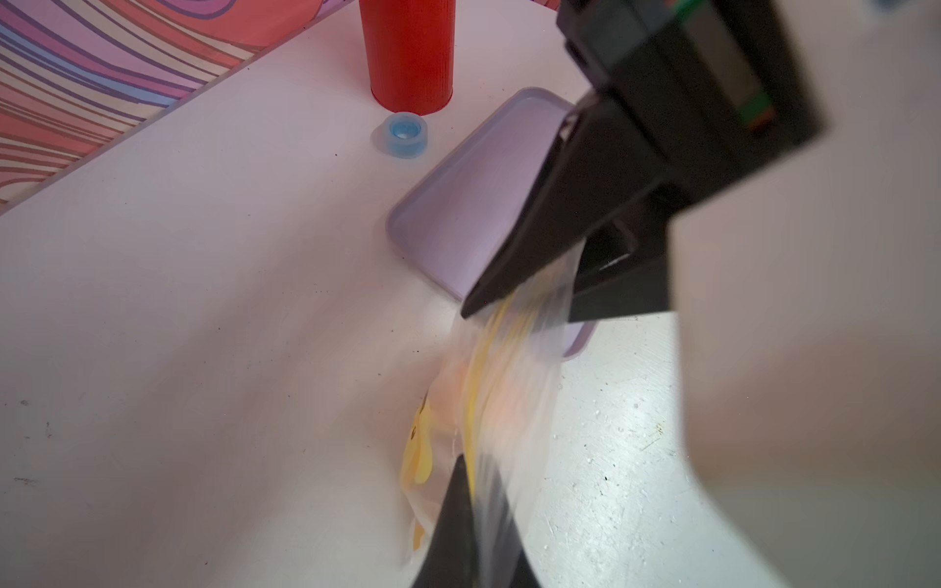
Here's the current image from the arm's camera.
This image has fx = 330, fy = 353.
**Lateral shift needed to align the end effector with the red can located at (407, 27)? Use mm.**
left: 68mm

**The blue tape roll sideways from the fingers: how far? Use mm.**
left: 80mm

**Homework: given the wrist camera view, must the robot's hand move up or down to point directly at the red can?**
up

